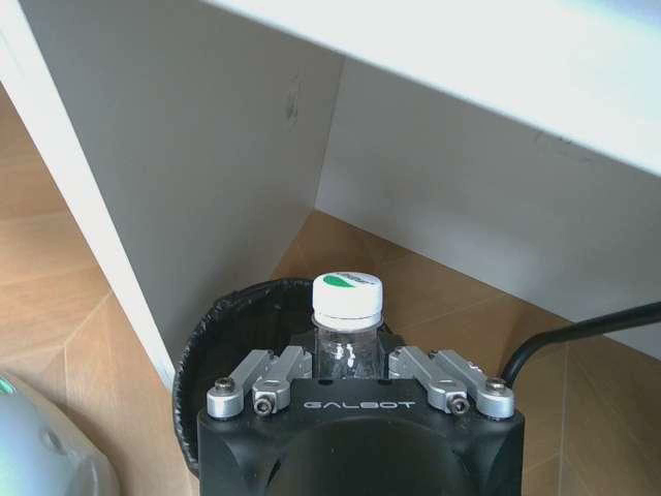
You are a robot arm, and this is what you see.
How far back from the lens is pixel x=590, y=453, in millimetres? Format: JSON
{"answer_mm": 670}
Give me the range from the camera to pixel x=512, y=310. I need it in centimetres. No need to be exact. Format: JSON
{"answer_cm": 80}
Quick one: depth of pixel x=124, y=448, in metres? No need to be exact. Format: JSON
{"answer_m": 0.59}
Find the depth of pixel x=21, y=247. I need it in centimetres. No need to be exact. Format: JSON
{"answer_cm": 75}
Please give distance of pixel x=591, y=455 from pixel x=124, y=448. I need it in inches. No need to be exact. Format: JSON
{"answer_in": 29}
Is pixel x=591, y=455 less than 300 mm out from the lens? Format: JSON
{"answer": false}
